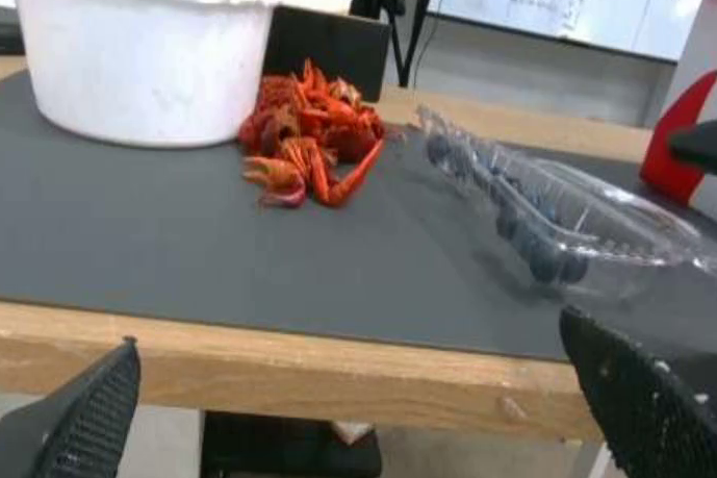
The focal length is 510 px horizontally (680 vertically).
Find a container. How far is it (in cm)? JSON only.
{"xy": [139, 59], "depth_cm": 37.5}
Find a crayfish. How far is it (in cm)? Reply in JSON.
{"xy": [282, 137], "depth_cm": 40.2}
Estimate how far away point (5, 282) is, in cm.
23.3
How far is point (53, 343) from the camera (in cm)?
21.3
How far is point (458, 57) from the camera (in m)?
2.676
